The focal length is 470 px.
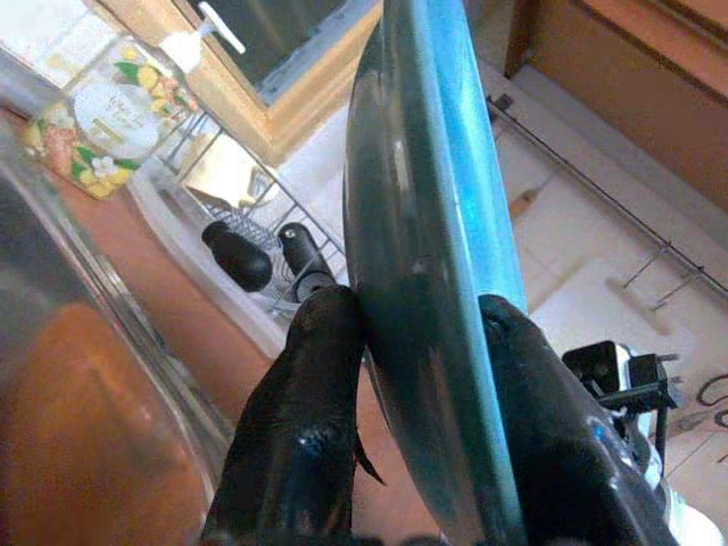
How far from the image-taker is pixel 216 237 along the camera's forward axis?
0.44 meters

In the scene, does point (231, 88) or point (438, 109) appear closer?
point (438, 109)

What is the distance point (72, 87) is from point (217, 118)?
268 mm

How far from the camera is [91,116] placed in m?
0.34

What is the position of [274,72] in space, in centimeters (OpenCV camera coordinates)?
(-14.8, -32.2, 71.7)

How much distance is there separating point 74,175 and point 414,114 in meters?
0.38

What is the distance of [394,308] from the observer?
0.239ft

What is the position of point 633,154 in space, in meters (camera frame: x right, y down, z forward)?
(0.510, -0.237, 0.878)

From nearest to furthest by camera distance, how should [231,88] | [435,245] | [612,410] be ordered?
[435,245]
[612,410]
[231,88]

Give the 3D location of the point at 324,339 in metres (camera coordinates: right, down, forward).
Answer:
(-0.007, 0.011, 0.077)

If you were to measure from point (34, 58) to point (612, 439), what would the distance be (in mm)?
502

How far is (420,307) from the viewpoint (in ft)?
0.21

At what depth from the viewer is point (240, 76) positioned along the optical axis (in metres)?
0.65

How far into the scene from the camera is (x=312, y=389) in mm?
66

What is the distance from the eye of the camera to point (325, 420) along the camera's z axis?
62 millimetres

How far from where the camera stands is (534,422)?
0.06 metres

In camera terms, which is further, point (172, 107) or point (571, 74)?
point (571, 74)

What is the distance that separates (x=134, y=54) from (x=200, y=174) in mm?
181

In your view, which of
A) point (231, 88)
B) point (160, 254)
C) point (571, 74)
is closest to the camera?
point (160, 254)

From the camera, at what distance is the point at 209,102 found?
57.7cm

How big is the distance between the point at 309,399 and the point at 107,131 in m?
0.37

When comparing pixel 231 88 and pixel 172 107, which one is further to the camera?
pixel 231 88

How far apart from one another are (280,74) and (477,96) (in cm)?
61.3
